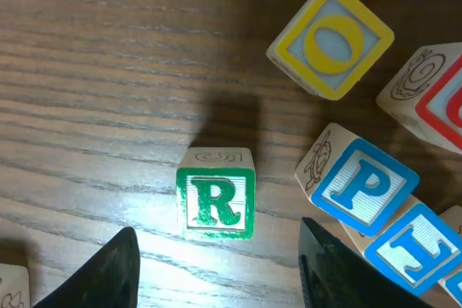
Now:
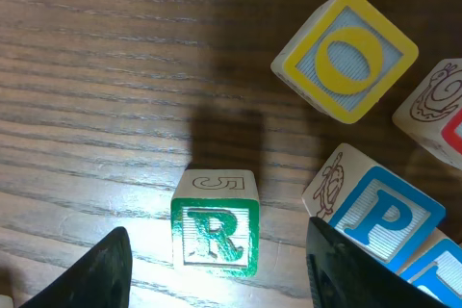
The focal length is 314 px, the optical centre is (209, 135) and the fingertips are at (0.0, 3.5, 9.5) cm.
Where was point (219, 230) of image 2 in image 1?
[219, 197]
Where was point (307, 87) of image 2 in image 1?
[297, 68]
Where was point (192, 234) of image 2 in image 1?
[194, 200]
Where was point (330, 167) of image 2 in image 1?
[320, 144]
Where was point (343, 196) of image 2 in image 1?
[329, 166]
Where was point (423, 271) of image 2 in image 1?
[401, 233]
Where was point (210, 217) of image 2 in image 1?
[211, 185]
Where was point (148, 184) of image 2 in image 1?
[155, 161]
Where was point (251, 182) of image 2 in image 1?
[248, 157]
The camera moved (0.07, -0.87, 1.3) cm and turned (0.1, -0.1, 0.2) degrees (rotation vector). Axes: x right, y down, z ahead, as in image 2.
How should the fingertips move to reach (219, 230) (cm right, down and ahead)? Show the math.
In image 1: (219, 197)
Lens distortion: small
Without the rotation = (219, 197) rotated by (-0.1, 0.1, -0.2) degrees = (220, 198)
Parallax in y = 198 - 230 = -32 px
Pixels from centre = 198 - 135 = 63 px
Depth = (focal length * move down - pixels from centre * move ahead) / parallax = (314 * (-0.87) - 63 * 1.3) / (-32) = (-273.18 - 81.9) / (-32) = -355.08 / (-32) = 11.1 cm
Right of the camera = (x - centre x) * depth / focal length = (219 - 209) * 11.1 / 314 = 0.4 cm
Down from the camera = (y - centre y) * depth / focal length = (230 - 135) * 11.1 / 314 = 3.4 cm
Offset = (right, down, depth) - fingertips = (0.4, 3.4, 11.1) - (0.0, 3.5, 9.5) = (0.4, -0.1, 1.6) cm
Between the fingers? no
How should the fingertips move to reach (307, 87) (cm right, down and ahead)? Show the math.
In image 1: (297, 68)
Lens distortion: small
Without the rotation = (297, 68) rotated by (-0.1, 0.1, -0.2) degrees = (297, 68)
Parallax in y = 68 - 87 = -19 px
Pixels from centre = 68 - 135 = -67 px
Depth = (focal length * move down - pixels from centre * move ahead) / parallax = (314 * (-0.87) - (-67) * 1.3) / (-19) = (-273.18 - (-87.1)) / (-19) = -186.08 / (-19) = 9.8 cm
Right of the camera = (x - centre x) * depth / focal length = (307 - 209) * 9.8 / 314 = 3.1 cm
Down from the camera = (y - centre y) * depth / focal length = (87 - 135) * 9.8 / 314 = -1.5 cm
Offset = (right, down, depth) - fingertips = (3.1, -1.5, 9.8) - (0.0, 3.5, 9.5) = (3.1, -5.0, 0.3) cm
Between the fingers? no
